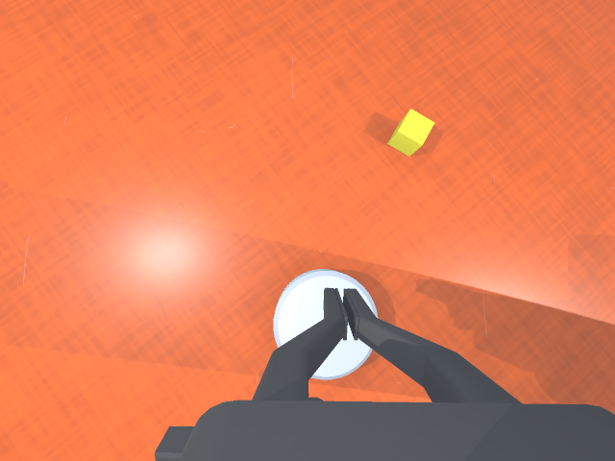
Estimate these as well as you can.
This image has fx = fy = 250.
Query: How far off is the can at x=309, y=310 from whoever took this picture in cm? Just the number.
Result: 19.7
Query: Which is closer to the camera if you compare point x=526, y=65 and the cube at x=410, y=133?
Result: cube at x=410, y=133
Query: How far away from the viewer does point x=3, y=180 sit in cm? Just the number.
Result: 22.9
